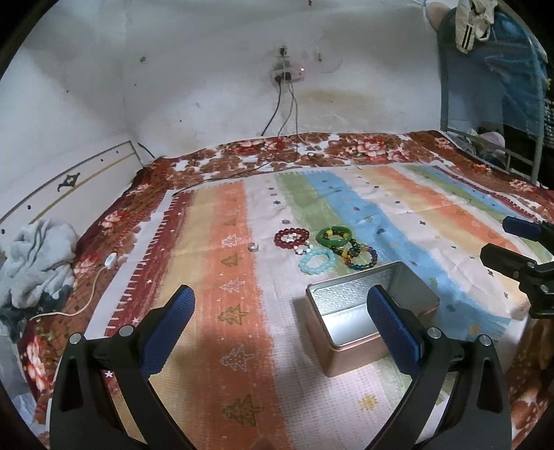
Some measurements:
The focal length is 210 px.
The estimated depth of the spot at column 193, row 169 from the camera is 92.3 centimeters.
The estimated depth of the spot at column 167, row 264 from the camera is 39.7 centimeters.
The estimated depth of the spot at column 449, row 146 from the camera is 94.1 centimeters.
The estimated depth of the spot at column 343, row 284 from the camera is 25.3 centimeters.
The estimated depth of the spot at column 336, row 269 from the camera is 36.3 centimeters.
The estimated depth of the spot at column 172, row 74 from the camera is 86.7 centimeters.
